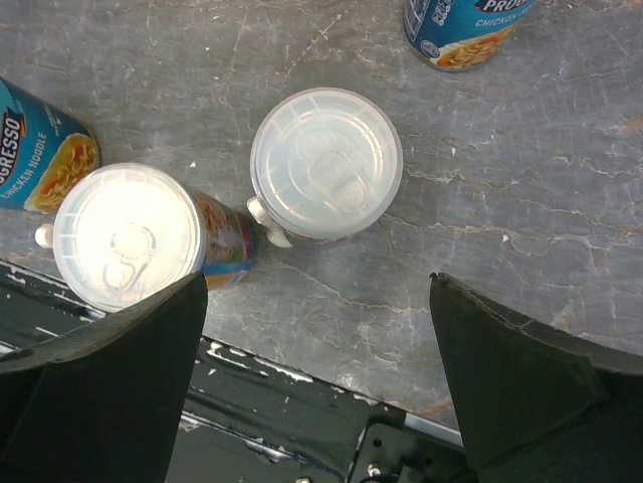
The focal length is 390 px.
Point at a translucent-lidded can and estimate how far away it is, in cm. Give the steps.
Location: (327, 148)
Endpoints: (325, 88), (325, 242)
Apparent size = 242 − 88 = 154 px
Real size ≈ 6.7 cm
Distance = focal length × real size / apparent size = 390 × 6.7 / 154 = 17.0 cm
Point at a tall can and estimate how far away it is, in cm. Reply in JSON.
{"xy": [47, 150], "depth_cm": 25.6}
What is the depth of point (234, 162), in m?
0.314
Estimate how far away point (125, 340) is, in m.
0.089
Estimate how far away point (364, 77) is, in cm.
31.5
